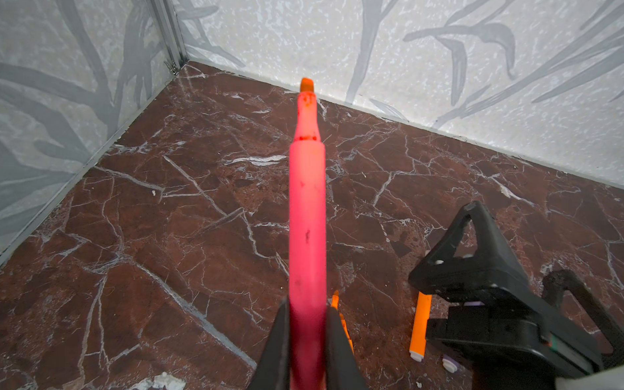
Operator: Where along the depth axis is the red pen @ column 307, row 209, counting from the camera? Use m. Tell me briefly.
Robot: 0.085 metres or so.
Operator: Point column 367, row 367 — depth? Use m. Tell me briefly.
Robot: That's 0.252 metres.
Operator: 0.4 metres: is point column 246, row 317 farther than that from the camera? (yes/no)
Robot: no
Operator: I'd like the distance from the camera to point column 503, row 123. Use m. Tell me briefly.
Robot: Maybe 0.473 metres.
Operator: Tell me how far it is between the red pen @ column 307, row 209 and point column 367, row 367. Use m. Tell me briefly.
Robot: Best guess: 0.251 metres.
